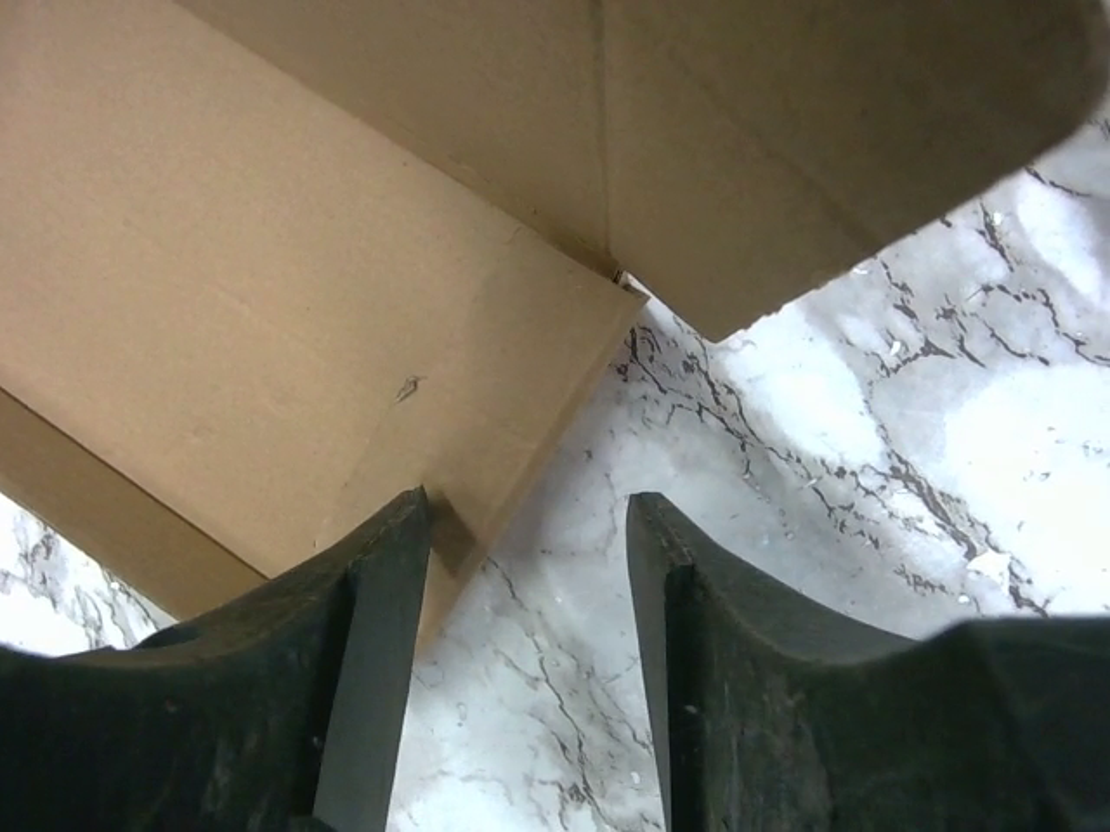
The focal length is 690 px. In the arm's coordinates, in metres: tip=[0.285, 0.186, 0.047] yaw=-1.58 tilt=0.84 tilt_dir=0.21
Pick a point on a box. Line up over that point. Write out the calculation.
Box: pixel (318, 241)
Spot straight below the gripper: (560, 479)
Error right in the picture ≈ -0.071 m
Error up in the picture ≈ 0.065 m
Picture right, in the arm's axes = (cos(yaw), sin(yaw)) = (cos(-1.58), sin(-1.58)) = (-0.009, -1.000)
Picture up, in the arm's axes = (-sin(yaw), cos(yaw)) = (1.000, -0.009)
Move = error right · picture right + error up · picture up = -0.071 · (-0.009, -1.000) + 0.065 · (1.000, -0.009) = (0.066, 0.070) m
Goal = tip + move = (0.285, 0.186) + (0.066, 0.070) = (0.351, 0.256) m
Length of the move = √(0.066² + 0.070²) = 0.096 m
Already lined up (within 0.02 m)? 0.096 ≥ 0.02, so no
